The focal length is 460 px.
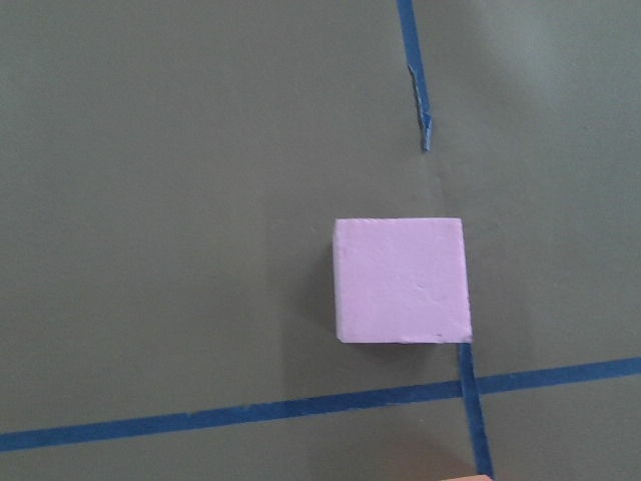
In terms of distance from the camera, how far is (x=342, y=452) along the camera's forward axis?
0.264 m

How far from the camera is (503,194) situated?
28.6 centimetres

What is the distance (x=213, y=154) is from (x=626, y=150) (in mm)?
260

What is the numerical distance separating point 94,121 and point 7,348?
146 mm

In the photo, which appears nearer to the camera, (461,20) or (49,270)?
(49,270)

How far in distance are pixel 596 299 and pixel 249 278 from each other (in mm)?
207

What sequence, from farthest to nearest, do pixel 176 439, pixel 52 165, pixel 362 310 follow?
1. pixel 52 165
2. pixel 176 439
3. pixel 362 310

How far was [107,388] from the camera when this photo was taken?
0.271 meters

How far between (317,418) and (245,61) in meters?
0.224

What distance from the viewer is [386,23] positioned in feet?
0.997

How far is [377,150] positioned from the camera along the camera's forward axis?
11.47 inches

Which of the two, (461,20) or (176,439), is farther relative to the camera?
(461,20)

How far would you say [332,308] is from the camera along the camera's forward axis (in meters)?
0.277

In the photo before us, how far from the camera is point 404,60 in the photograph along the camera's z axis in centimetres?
30.0

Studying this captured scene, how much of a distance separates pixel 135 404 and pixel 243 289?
90 millimetres

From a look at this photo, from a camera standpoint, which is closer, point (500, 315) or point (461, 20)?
point (500, 315)

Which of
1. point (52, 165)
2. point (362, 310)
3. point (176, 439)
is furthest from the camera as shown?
point (52, 165)

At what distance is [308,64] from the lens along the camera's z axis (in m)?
0.298

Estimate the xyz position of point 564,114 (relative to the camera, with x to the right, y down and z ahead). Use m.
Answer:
(0.156, -0.082, 0.296)

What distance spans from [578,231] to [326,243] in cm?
15.4

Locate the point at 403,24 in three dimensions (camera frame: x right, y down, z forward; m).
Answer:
(0.054, -0.143, 0.305)

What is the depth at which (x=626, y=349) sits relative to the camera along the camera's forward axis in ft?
0.895

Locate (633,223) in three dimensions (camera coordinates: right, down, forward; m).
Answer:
(0.192, -0.011, 0.285)
